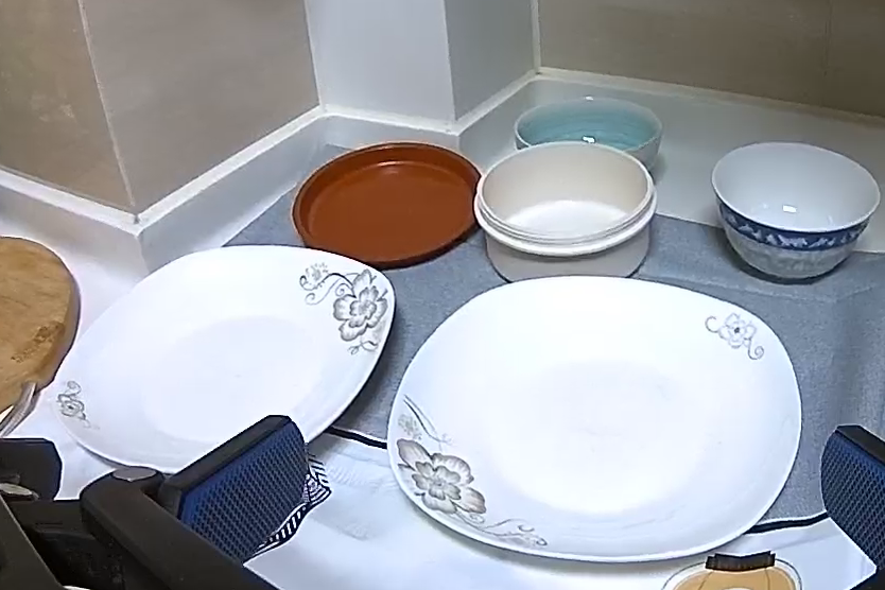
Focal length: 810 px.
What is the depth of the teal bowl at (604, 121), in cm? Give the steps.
Real size ≈ 11.7 cm
Edge pixels: (520, 116), (660, 137)
Size in pixels = sqrt((660 - 520)^2 + (137 - 116)^2) = 142 px
Depth = focal length * real size / size in pixels = 810 * 11.7 / 142 = 66.7 cm
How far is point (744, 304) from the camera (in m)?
0.49
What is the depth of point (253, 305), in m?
0.52
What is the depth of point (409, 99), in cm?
61.8
